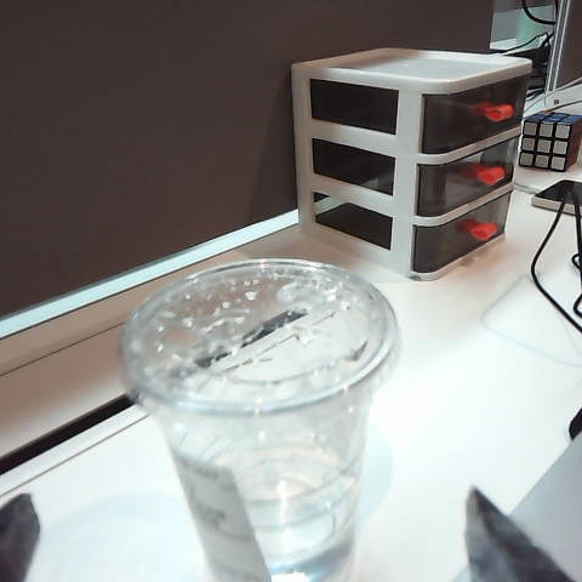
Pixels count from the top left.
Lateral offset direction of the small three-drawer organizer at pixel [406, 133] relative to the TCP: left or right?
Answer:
Right
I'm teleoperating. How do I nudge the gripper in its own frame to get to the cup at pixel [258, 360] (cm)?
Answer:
0.5 centimetres to the left, then 2.2 centimetres down, then 7.4 centimetres forward
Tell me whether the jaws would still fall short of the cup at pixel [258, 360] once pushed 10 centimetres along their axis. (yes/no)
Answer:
No
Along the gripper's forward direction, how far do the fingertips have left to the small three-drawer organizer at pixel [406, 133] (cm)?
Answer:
35.4 centimetres
